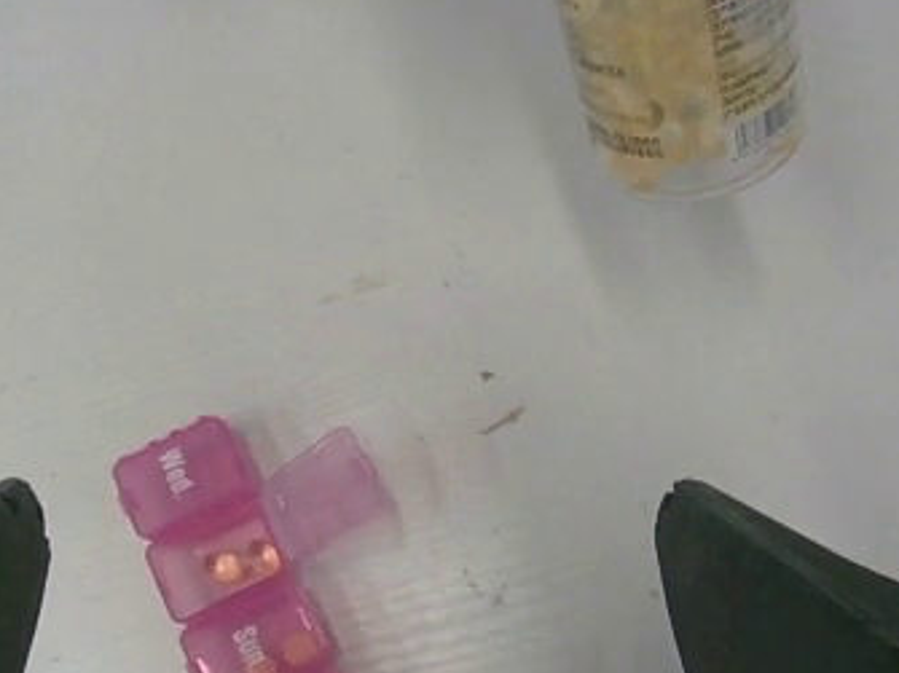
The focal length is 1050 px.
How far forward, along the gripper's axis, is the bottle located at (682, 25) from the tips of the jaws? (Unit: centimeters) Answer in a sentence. Counting only the direction the gripper points, the bottle located at (682, 25) is ahead of the jaw tips by 11.6 cm.
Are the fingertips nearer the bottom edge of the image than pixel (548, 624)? No.
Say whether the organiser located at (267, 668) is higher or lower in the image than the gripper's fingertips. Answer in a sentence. In the image, the organiser located at (267, 668) appears lower than the gripper's fingertips.
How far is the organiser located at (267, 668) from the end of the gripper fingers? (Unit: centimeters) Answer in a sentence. The distance separating the organiser located at (267, 668) from the fingertips is 17.1 cm.
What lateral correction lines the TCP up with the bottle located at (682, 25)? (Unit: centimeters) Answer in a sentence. Compared with the fingertips, the bottle located at (682, 25) sits off to the side by 6.9 cm right.
